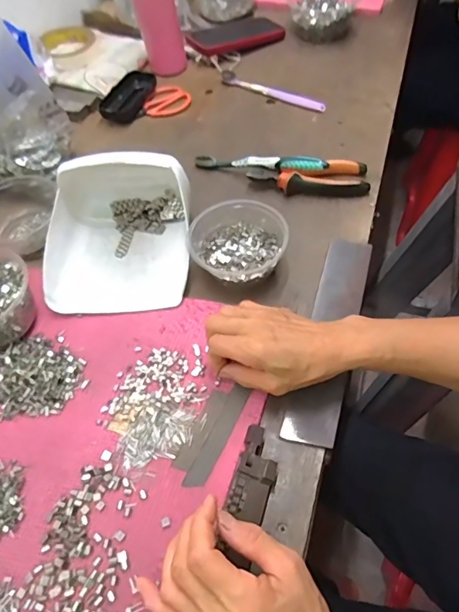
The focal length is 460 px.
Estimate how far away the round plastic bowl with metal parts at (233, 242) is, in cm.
51.3
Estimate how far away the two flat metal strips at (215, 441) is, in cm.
41.5
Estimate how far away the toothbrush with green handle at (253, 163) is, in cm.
60.2
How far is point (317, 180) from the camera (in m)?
0.584
